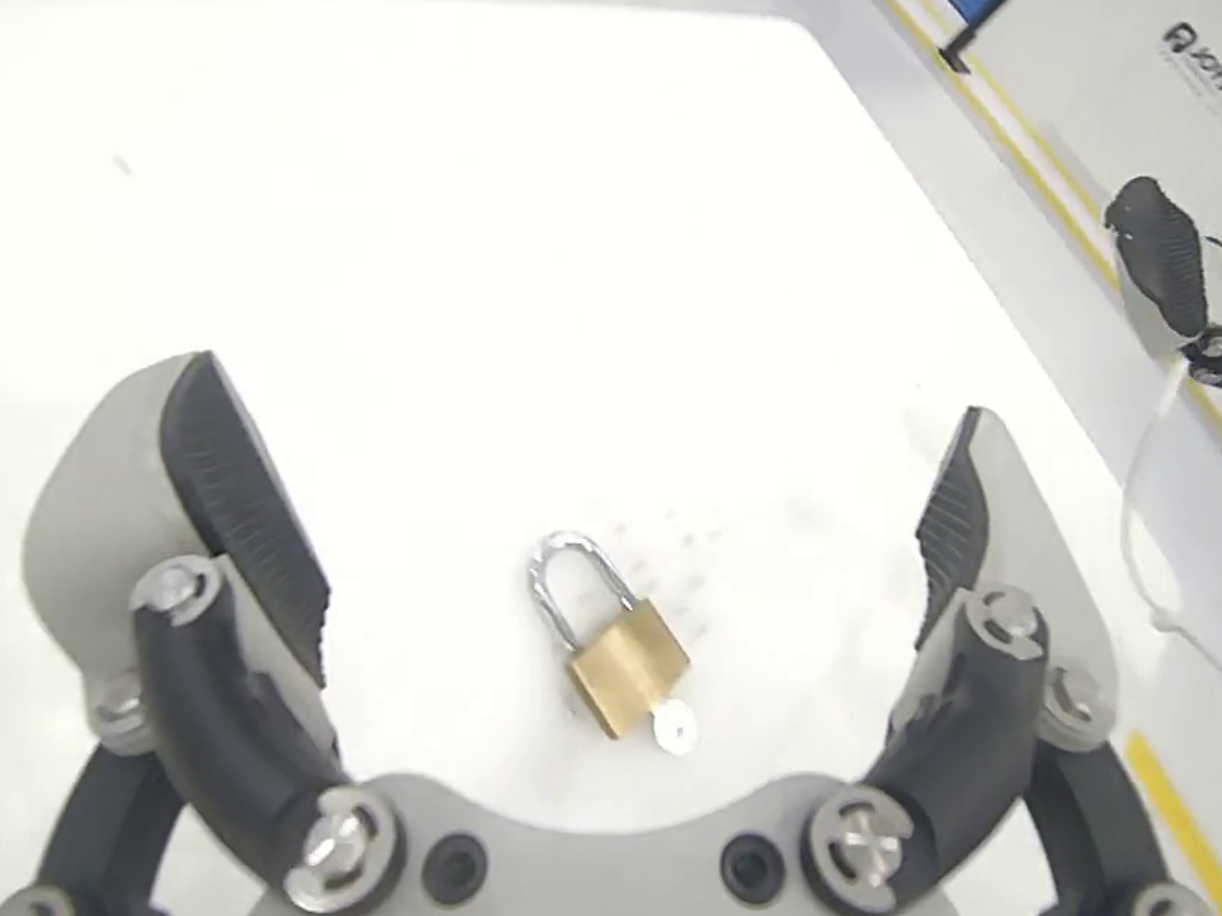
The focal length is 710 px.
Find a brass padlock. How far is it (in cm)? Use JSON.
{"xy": [630, 664], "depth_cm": 28.2}
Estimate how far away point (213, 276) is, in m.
0.27
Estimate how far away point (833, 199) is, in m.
0.52
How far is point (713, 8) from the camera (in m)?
2.04
